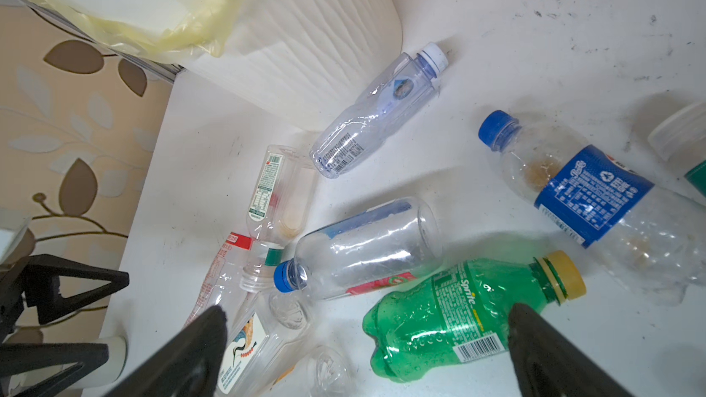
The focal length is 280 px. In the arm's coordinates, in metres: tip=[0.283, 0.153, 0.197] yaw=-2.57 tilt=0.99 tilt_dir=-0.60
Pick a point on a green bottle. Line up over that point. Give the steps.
Green bottle: pixel (440, 323)
Where the gripper would land: (460, 310)
Gap right in the image ~ -0.015 m
Gap up in the image ~ -0.008 m
Image right, in the arm's axes = (cos(yaw), sin(yaw)) = (cos(-2.57), sin(-2.57)) = (-0.841, -0.541)
Image up, in the arm's axes = (-sin(yaw), cos(yaw)) = (0.541, -0.841)
Move = gap right * image right + gap up * image up = -0.015 * (-0.841, -0.541) + (-0.008) * (0.541, -0.841) = (0.008, 0.015) m
Target = tip + move = (0.283, 0.153) + (0.008, 0.015) = (0.291, 0.168) m
Length of the move = sqrt(0.008**2 + 0.015**2) = 0.017 m
Lined up already (within 0.02 m)? 0.017 < 0.02, so yes
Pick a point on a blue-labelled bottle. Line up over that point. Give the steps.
Blue-labelled bottle: pixel (401, 90)
Where the gripper would land: (460, 310)
Gap right in the image ~ -0.039 m
Gap up in the image ~ 0.196 m
Image right, in the arm's axes = (cos(yaw), sin(yaw)) = (cos(-2.57), sin(-2.57)) = (-0.841, -0.541)
Image up, in the arm's axes = (-sin(yaw), cos(yaw)) = (0.541, -0.841)
Move = gap right * image right + gap up * image up = -0.039 * (-0.841, -0.541) + 0.196 * (0.541, -0.841) = (0.139, -0.144) m
Target = tip + move = (0.283, 0.153) + (0.139, -0.144) = (0.422, 0.009) m
Length of the move = sqrt(0.139**2 + (-0.144)**2) = 0.200 m
Lined up already (within 0.02 m)? 0.200 >= 0.02, so no
